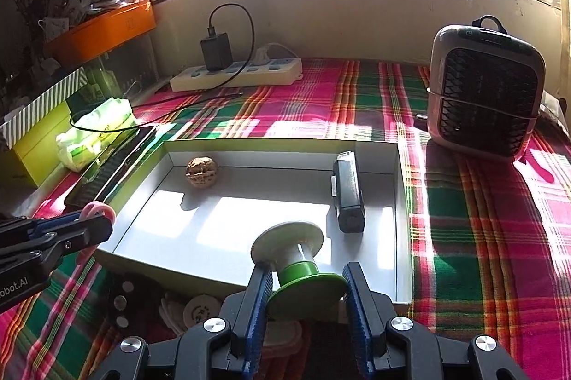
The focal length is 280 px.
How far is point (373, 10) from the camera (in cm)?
43.7
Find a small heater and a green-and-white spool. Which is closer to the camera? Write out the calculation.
Small heater: at (486, 78), depth ≈ 20.3 cm
Green-and-white spool: at (289, 247), depth ≈ 11.9 cm
Compare the depths: 11.9 < 20.3
Answer: green-and-white spool
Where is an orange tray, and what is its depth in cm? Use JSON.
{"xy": [99, 35], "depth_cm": 36.7}
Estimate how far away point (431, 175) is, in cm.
25.2
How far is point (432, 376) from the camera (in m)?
0.06
